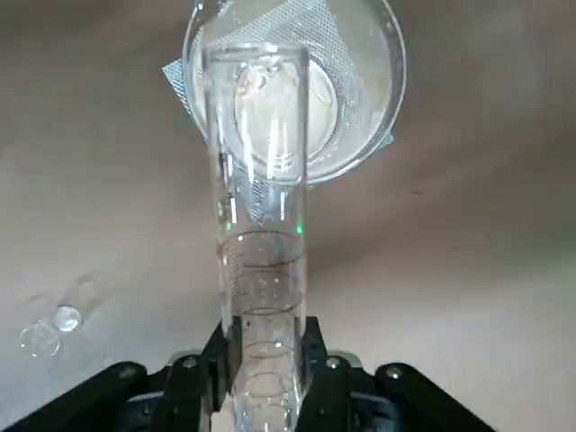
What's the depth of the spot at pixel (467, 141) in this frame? The camera is 405 millimeters from the spot at pixel (467, 141).
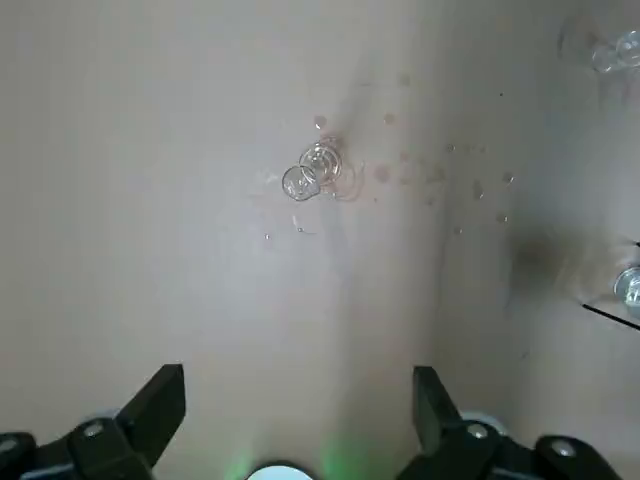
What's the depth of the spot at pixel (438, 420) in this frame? The camera is 106 millimeters from the spot at pixel (438, 420).
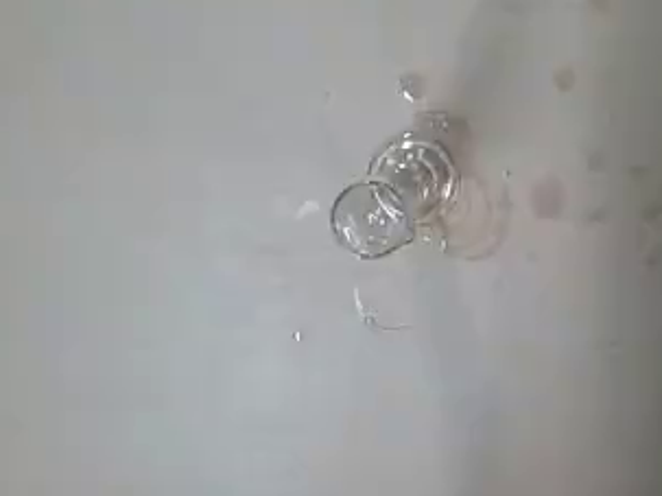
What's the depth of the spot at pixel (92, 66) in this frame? The camera is 587 millimeters from the spot at pixel (92, 66).
